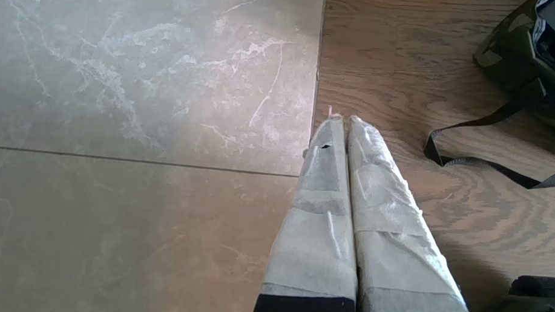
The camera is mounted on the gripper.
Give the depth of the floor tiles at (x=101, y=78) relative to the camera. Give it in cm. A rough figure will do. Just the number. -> 68
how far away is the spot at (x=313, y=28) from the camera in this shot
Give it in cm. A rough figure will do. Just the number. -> 67
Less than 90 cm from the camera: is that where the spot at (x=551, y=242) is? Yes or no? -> yes
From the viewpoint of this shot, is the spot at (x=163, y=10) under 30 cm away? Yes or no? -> no
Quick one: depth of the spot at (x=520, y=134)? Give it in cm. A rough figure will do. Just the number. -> 62
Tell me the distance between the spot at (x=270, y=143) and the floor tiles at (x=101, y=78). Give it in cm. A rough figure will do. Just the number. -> 31
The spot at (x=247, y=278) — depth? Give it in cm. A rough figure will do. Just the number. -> 61
